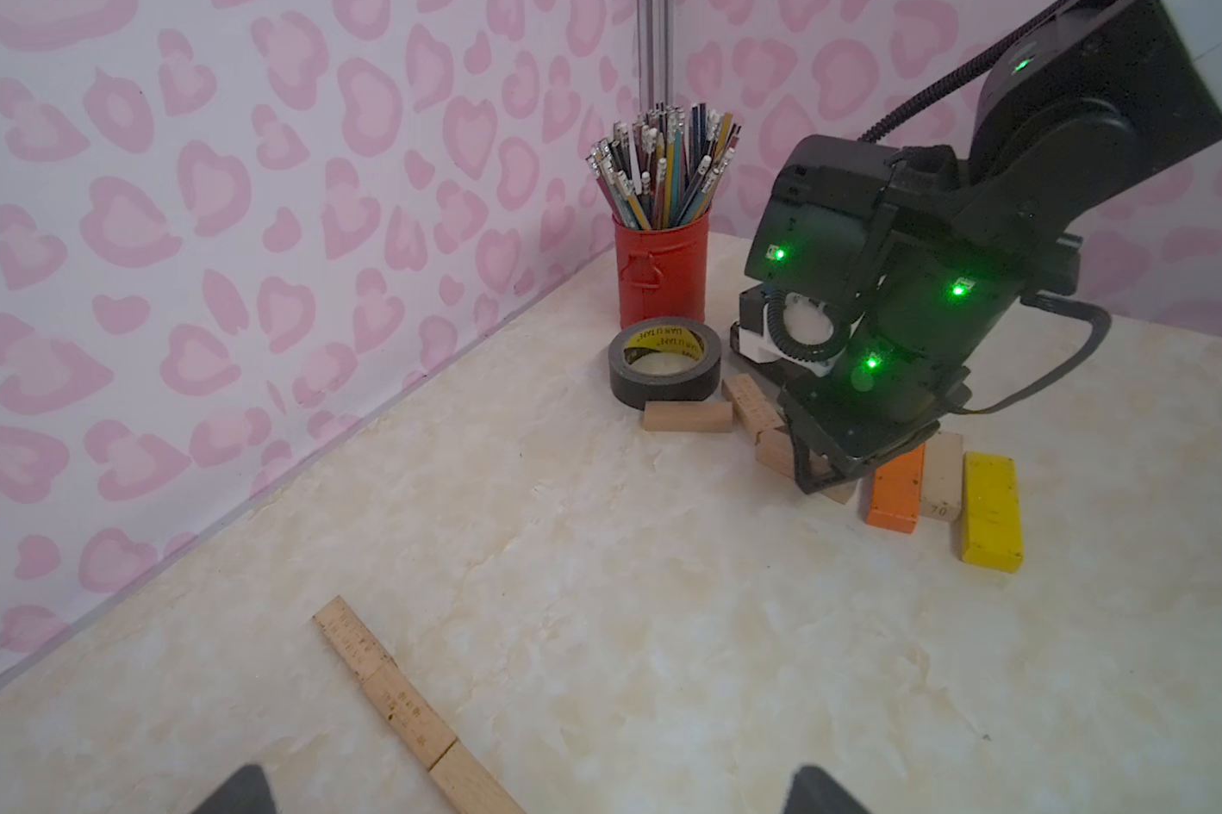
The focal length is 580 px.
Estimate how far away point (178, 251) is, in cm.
46.8
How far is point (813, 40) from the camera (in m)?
0.62
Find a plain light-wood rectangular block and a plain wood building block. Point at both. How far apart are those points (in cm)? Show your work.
Plain light-wood rectangular block: at (669, 417), depth ≈ 50.9 cm
Plain wood building block: at (944, 496), depth ≈ 40.4 cm
Difference across the image ≈ 17.8 cm
Depth difference = 50.9 - 40.4 = 10.5 cm
Straight-line distance = sqrt(difference across the image^2 + depth difference^2) = sqrt(17.8^2 + 10.5^2) = 20.7 cm
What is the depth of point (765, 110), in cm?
69.2
